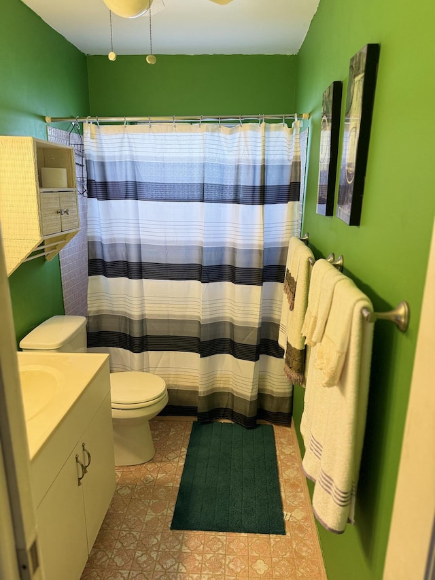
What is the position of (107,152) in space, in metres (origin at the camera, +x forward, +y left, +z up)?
(2.53, 0.68, 0.85)

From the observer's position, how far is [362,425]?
3.63ft

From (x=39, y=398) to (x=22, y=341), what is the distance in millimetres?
630

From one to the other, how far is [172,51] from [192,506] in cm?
282

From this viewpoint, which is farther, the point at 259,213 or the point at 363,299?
the point at 259,213

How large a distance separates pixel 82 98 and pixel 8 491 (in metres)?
2.85

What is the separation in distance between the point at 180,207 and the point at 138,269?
0.49m

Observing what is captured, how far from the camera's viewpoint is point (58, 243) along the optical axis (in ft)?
7.49

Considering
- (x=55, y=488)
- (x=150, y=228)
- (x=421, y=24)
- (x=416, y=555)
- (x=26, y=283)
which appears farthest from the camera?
(x=150, y=228)

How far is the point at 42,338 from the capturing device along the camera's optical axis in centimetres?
213

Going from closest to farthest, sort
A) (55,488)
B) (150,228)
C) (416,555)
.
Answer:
(416,555) → (55,488) → (150,228)

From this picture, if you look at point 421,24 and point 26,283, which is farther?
point 26,283

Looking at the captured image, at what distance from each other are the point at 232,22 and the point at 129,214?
1252mm

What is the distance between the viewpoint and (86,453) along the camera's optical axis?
1646mm

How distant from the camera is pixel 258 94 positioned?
2852 millimetres

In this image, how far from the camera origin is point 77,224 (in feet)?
7.64

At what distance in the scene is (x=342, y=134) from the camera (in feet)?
5.21

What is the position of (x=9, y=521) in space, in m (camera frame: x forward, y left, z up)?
(0.50, 0.25, -0.28)

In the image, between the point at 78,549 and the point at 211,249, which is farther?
the point at 211,249

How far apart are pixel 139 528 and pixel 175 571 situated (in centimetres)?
30

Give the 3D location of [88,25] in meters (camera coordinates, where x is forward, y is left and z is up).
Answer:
(2.37, 0.74, 1.52)

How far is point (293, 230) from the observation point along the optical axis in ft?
8.42

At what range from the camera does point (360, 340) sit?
1036mm
